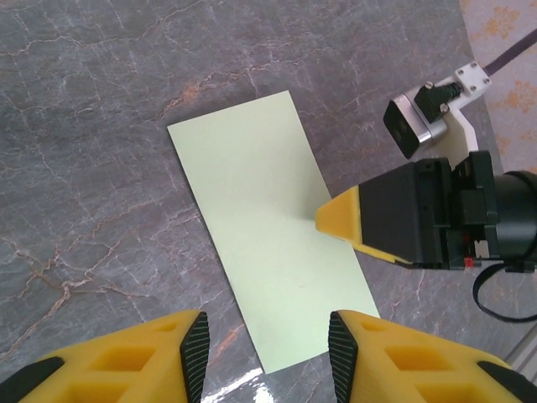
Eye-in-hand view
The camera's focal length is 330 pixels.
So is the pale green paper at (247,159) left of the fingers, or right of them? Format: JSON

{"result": "left"}

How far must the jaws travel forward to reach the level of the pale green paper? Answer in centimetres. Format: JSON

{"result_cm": 18.2}

